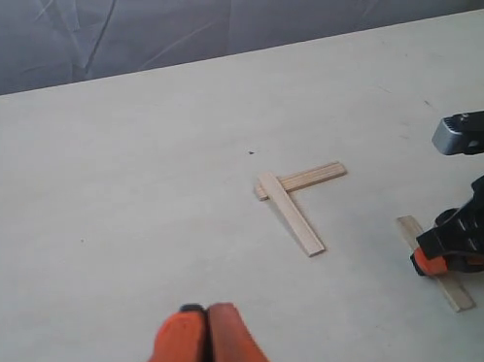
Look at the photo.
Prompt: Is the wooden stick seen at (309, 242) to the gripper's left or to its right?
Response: Right.

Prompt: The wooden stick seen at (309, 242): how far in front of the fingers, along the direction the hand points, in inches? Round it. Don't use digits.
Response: Fourteen inches.

